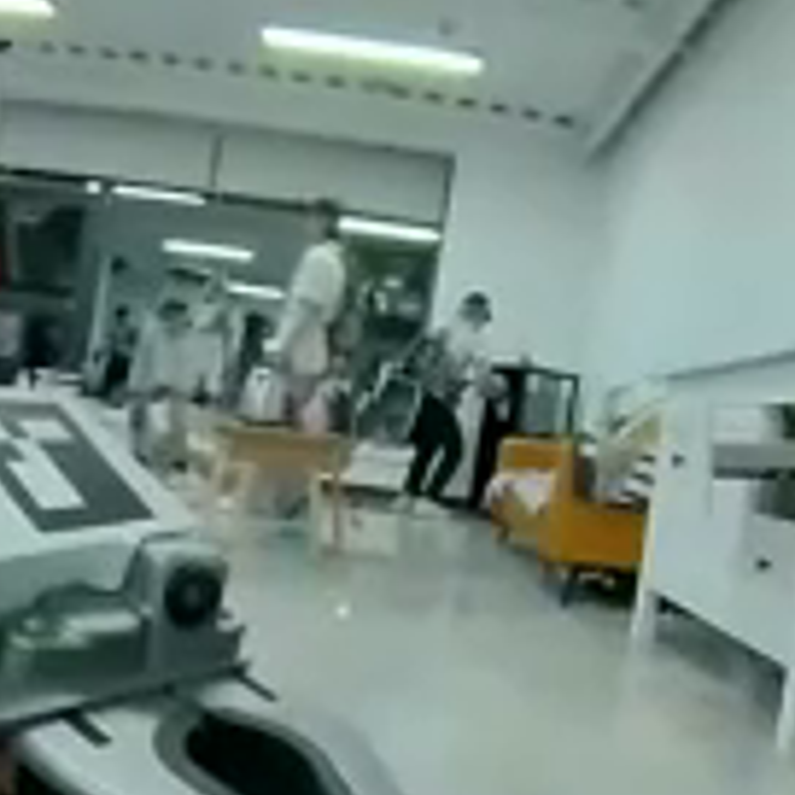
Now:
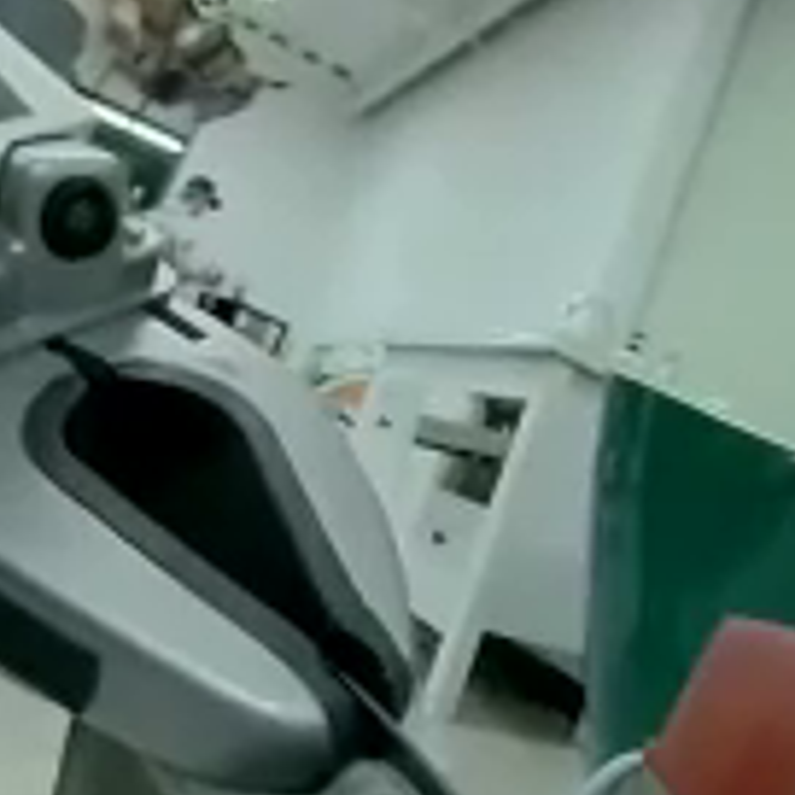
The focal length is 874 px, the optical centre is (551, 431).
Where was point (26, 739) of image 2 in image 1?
out of view
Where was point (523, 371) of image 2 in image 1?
out of view
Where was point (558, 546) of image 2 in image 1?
out of view
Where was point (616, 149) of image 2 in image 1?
out of view
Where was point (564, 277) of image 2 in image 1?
out of view
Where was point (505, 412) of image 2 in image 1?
out of view
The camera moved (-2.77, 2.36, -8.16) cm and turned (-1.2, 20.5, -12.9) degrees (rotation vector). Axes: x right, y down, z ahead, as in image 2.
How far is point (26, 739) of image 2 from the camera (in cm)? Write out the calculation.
Same point in image 1: out of view, so can't triangulate
Estimated depth ≈ 84.9 cm
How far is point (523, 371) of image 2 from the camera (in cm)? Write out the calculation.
Same point in image 1: out of view, so can't triangulate
Estimated depth ≈ 173.1 cm
